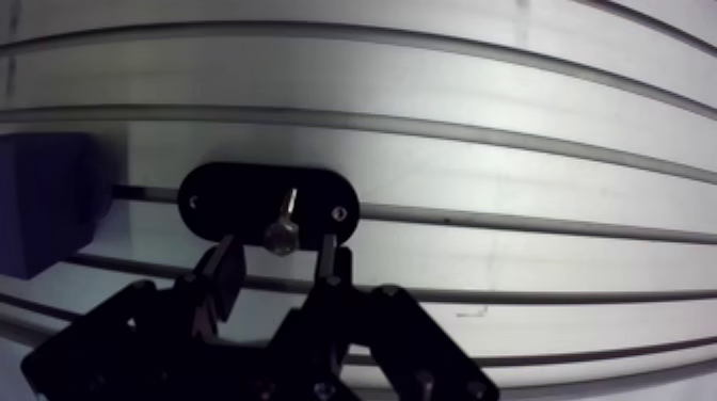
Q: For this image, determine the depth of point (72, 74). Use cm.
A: About 20.9 centimeters
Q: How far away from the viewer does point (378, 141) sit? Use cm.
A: About 22.3 centimeters
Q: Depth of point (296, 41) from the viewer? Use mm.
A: About 210 millimeters
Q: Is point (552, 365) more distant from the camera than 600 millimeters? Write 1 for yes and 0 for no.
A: 0
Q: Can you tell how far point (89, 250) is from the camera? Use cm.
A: About 23.7 centimeters
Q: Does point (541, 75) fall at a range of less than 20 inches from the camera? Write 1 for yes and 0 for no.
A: 1
